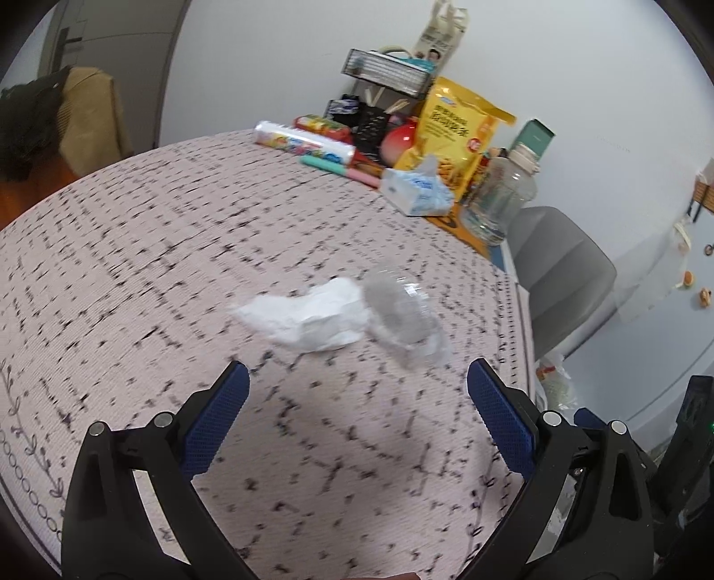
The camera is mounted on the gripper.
**What's the depth to the surface at 516,340?**
33.7 cm

**What depth does the camera see the surface at 286,149 at?**
47.5 cm

**With the surface at 363,485 as zero, what's the depth of the surface at 259,191?**
20.0 cm

**I'm trying to figure out if the surface at 481,301 or the surface at 371,132 is closer to the camera. Which?**
the surface at 481,301

**Estimate how far from the lens the surface at 473,415 is.**
22.1 cm

**Give me the direct distance from the surface at 371,132 to the surface at 286,149.**
34.8 cm

**Tell me the distance between the surface at 481,301 and the surface at 363,485.**
30.2 cm

